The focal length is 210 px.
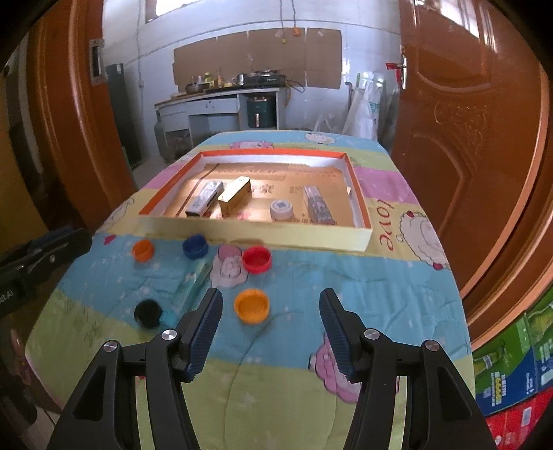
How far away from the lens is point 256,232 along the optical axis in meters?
0.235

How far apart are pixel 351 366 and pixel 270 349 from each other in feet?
0.349

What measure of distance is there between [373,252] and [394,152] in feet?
3.203

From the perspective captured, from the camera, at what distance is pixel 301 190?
0.320 metres

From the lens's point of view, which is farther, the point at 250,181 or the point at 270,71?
the point at 270,71

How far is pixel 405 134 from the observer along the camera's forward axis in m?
0.761

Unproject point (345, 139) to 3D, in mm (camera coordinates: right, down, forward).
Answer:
(213, -285, 555)

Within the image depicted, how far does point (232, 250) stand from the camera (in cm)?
23.5

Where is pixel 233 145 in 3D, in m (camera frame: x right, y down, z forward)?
(-0.106, -0.246, 0.531)

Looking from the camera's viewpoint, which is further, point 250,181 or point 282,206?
point 250,181

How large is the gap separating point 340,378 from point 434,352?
0.102 meters

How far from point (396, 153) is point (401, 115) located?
206mm

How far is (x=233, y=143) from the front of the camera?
54.7 centimetres

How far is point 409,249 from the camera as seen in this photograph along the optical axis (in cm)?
22.8

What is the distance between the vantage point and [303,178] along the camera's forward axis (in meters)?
0.350

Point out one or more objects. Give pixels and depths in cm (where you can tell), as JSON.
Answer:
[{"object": "orange-rimmed shallow box", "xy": [255, 232], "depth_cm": 23.6}, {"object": "teal tube", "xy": [189, 287], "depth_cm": 19.1}, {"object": "white round lid", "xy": [280, 209], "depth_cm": 27.0}, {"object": "kitchen counter", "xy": [221, 100], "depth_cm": 146.0}, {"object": "gold box", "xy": [235, 194], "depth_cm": 29.6}, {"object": "clear glittery case", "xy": [318, 205]}]

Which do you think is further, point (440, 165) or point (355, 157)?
point (440, 165)

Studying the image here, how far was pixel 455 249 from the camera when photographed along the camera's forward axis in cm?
45.0
